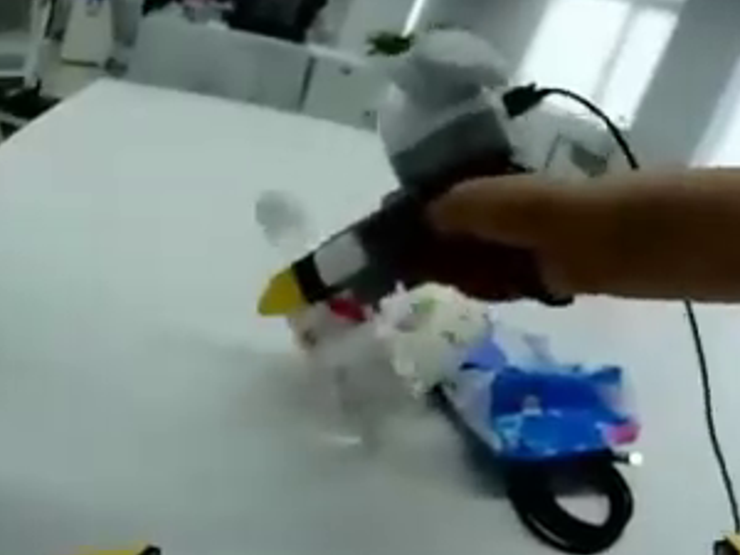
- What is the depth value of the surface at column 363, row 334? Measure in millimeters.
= 328
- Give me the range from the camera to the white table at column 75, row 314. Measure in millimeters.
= 355
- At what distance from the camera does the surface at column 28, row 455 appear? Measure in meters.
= 0.237
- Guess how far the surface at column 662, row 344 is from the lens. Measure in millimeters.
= 670
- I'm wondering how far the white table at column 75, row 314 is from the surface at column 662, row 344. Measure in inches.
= 28.5
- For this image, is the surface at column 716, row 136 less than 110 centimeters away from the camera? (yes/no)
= no
